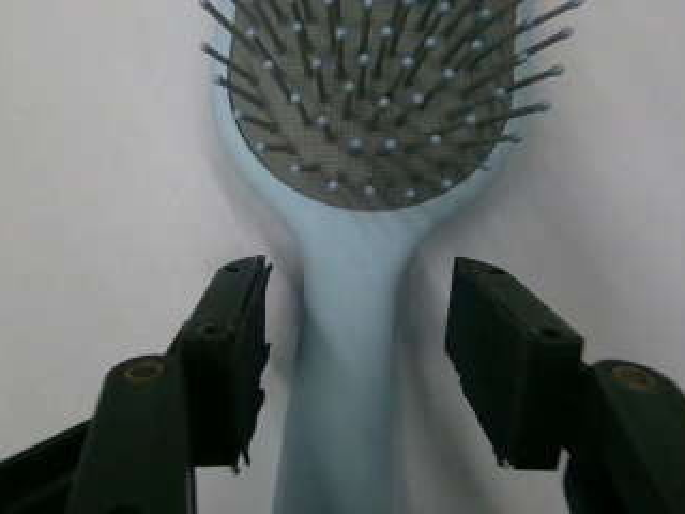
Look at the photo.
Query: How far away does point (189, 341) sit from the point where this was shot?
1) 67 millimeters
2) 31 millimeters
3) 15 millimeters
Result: 1)
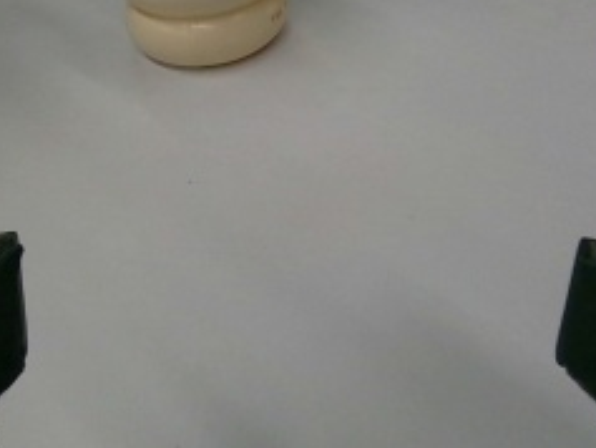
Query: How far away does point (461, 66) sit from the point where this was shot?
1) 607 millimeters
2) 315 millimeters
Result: 2)
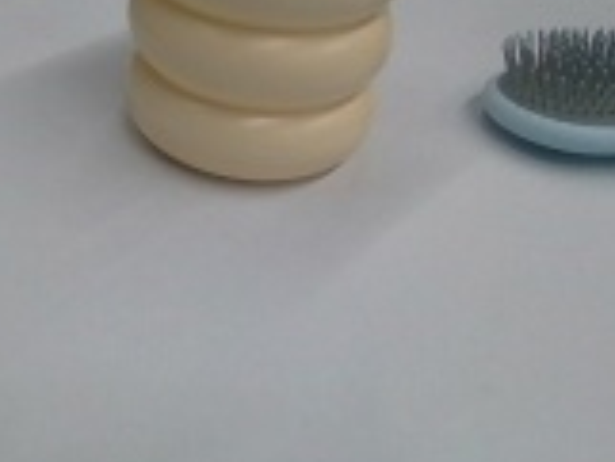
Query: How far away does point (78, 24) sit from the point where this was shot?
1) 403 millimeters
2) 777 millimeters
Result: 1)
